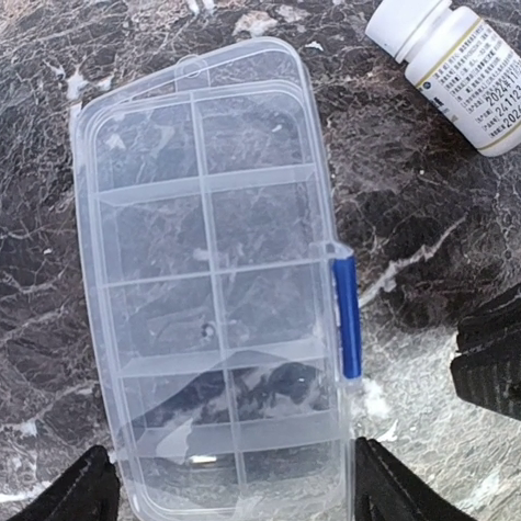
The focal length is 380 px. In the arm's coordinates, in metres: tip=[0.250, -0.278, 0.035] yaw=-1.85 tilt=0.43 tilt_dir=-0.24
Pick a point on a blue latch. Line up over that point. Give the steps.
Blue latch: pixel (348, 318)
Where the gripper would land: (236, 432)
Offset right in the picture ≈ 0.023 m
Offset up in the picture ≈ 0.042 m
Picture right, in the arm's axes = (cos(yaw), sin(yaw)) = (cos(-1.85), sin(-1.85)) = (-0.276, -0.961)
Picture up, in the arm's axes = (-sin(yaw), cos(yaw)) = (0.961, -0.276)
Move = offset right × picture right + offset up × picture up = 0.023 × (-0.276, -0.961) + 0.042 × (0.961, -0.276) = (0.034, -0.034) m
Goal = tip + move = (0.250, -0.278) + (0.034, -0.034) = (0.284, -0.312) m
Distance to move = √(0.034² + (-0.034)²) = 0.048 m
Lined up already (within 0.02 m)? 0.048 ≥ 0.02, so no
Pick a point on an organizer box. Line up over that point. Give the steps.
Organizer box: pixel (214, 285)
Where the gripper would land: (236, 432)
Offset right in the picture ≈ -0.006 m
Offset up in the picture ≈ 0.047 m
Picture right, in the arm's axes = (cos(yaw), sin(yaw)) = (cos(-1.85), sin(-1.85)) = (-0.276, -0.961)
Picture up, in the arm's axes = (-sin(yaw), cos(yaw)) = (0.961, -0.276)
Move = offset right × picture right + offset up × picture up = -0.006 × (-0.276, -0.961) + 0.047 × (0.961, -0.276) = (0.047, -0.007) m
Goal = tip + move = (0.250, -0.278) + (0.047, -0.007) = (0.297, -0.285) m
Distance to move = √(0.047² + (-0.007)²) = 0.048 m
Lined up already (within 0.02 m)? 0.048 ≥ 0.02, so no
